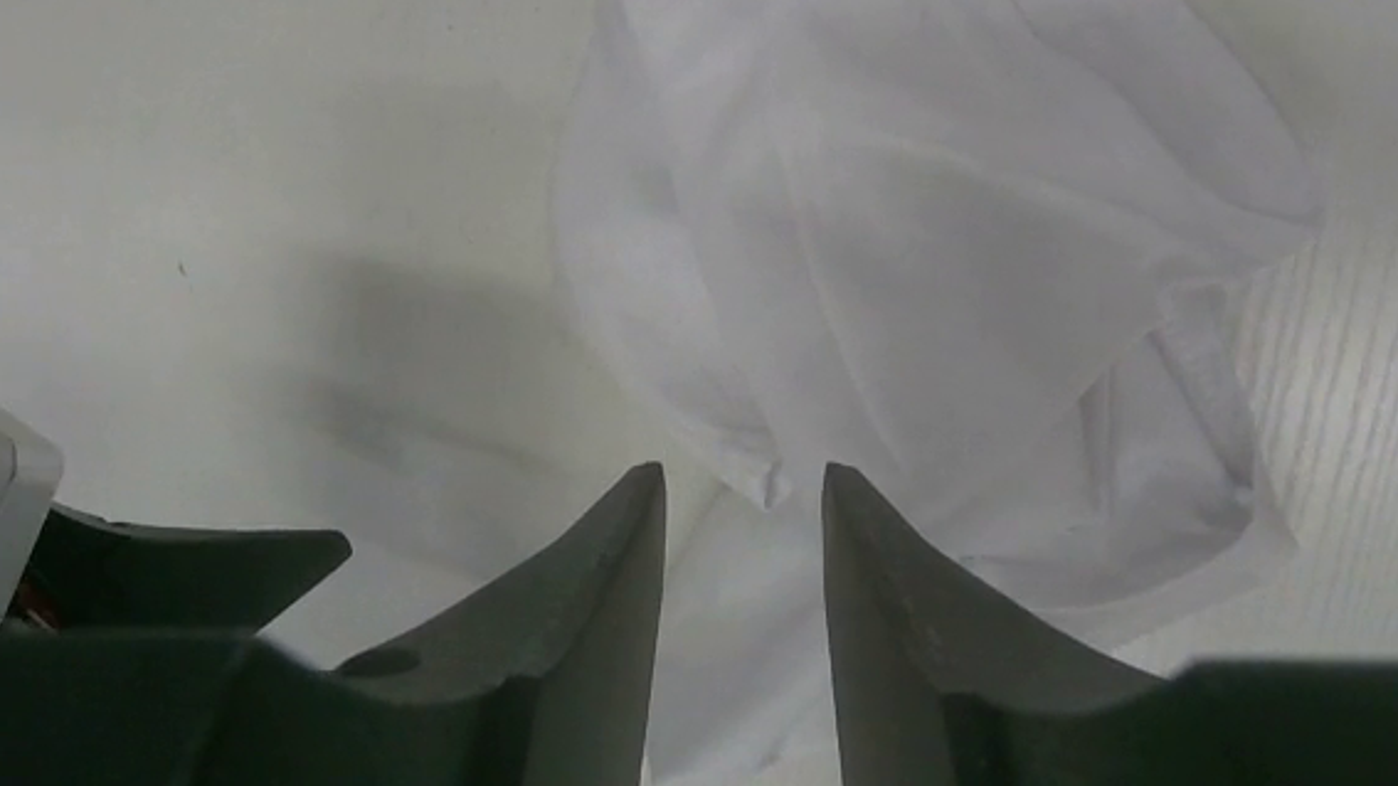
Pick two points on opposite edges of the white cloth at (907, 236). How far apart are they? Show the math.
Real span ≈ 23.4 cm
Edges: (565, 277), (1317, 188)
Span in pixels = sqrt((1317 - 565)^2 + (277 - 188)^2) = 757 px
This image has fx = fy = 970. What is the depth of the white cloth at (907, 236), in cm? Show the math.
Distance = focal length * real span / span in pixels = 970 * 23.4 / 757 = 30.0 cm
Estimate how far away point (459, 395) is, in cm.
37.1
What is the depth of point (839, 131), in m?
0.298
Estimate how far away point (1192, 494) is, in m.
0.265
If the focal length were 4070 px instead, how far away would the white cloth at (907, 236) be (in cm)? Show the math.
Distance = focal length * real span / span in pixels = 4070 * 23.4 / 757 = 125.8 cm
